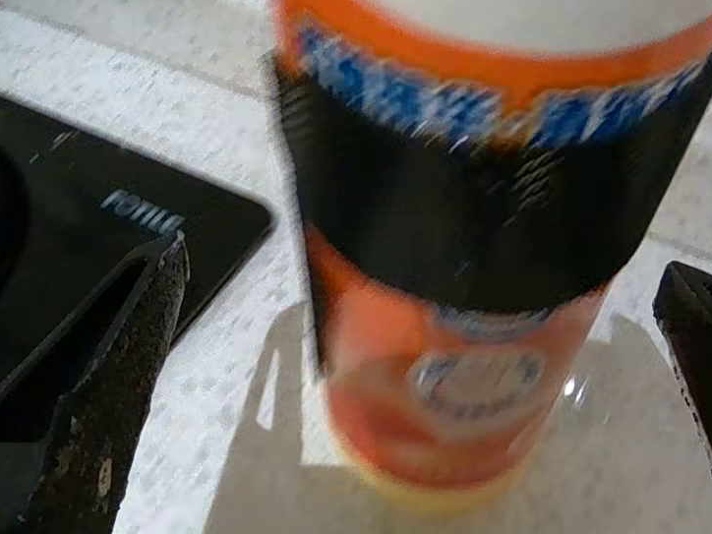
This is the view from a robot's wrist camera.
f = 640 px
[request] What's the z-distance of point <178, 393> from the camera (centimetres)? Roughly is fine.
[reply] The camera is 16 centimetres from point <178, 393>.
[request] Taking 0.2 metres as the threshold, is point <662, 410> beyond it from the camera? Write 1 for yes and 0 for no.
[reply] 0
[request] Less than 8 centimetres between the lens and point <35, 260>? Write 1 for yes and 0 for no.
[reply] 0
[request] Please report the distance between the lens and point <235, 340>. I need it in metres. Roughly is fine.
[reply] That's 0.17 metres.
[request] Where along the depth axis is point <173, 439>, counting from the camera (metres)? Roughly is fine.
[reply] About 0.15 metres.
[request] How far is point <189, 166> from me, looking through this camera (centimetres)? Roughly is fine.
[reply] I'd estimate 22 centimetres.
